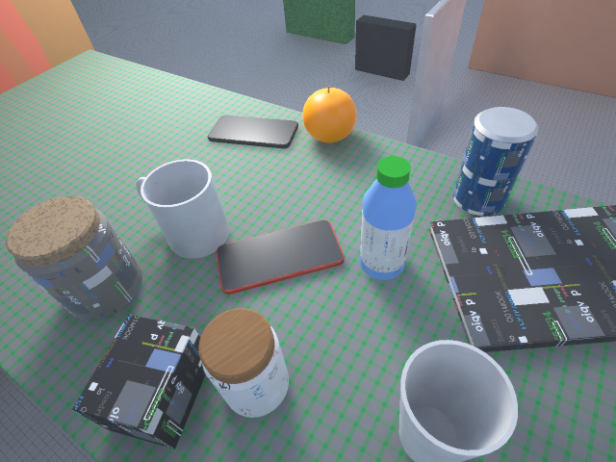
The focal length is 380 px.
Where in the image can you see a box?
[145, 381]

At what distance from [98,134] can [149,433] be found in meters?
0.563

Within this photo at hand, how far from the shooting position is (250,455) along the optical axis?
1.106 feet

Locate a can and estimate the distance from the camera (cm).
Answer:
(494,159), 42.5 cm

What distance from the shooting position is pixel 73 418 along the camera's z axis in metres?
0.369

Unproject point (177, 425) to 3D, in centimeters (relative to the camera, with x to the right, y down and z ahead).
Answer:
(-11.6, 17.4, 34.2)

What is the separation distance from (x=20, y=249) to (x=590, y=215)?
24.46 inches

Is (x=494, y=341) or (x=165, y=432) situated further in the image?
(x=494, y=341)

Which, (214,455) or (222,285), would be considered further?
(222,285)

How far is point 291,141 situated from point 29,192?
1.356ft

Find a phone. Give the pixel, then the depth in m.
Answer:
(277, 256), 0.467 m

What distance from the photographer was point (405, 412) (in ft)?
0.825

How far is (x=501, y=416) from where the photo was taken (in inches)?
10.04

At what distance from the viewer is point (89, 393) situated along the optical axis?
1.035ft

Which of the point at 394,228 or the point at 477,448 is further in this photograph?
the point at 394,228

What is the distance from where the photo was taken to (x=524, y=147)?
41.2 centimetres

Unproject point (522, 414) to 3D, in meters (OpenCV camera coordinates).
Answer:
(0.191, 0.164, 0.343)

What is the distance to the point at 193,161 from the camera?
0.463 metres

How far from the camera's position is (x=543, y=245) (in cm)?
44.2

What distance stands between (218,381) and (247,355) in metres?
0.033
